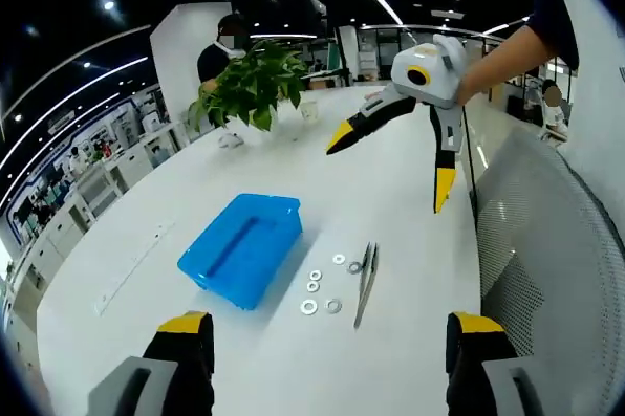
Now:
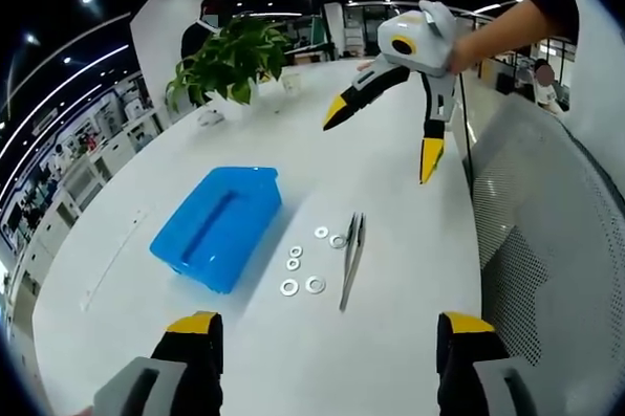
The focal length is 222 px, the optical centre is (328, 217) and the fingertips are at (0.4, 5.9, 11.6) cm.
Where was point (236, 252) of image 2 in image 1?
[259, 272]
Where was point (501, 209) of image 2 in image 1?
[503, 238]
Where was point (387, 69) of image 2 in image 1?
[396, 99]
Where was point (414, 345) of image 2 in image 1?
[423, 360]
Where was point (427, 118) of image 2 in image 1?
[438, 149]
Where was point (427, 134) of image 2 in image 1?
[439, 164]
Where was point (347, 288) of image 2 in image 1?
[361, 309]
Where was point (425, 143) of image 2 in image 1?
[438, 172]
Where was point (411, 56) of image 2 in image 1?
[425, 86]
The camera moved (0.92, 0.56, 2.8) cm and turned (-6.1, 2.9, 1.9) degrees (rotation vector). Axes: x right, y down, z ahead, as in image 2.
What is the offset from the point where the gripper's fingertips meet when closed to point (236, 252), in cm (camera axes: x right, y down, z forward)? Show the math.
Match in image 1: (259, 272)
Lens distortion: too large to triangulate
Depth ≈ 22.2 cm
Right of the camera ≈ -9.9 cm
Down from the camera ≈ 3.7 cm
Offset = (right, down, depth) − fingertips = (-9.9, 3.7, 22.2) − (0.4, 5.9, 11.6) = (-10.3, -2.2, 10.6) cm
Between the fingers? no
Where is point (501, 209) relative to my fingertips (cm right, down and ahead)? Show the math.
Match in image 1: (503, 238)
Lens distortion: too large to triangulate
Depth ≈ 23.3 cm
Right of the camera ≈ 23.6 cm
Down from the camera ≈ -1.1 cm
Offset = (right, down, depth) − fingertips = (23.6, -1.1, 23.3) − (0.4, 5.9, 11.6) = (23.2, -7.0, 11.7) cm
Between the fingers? no
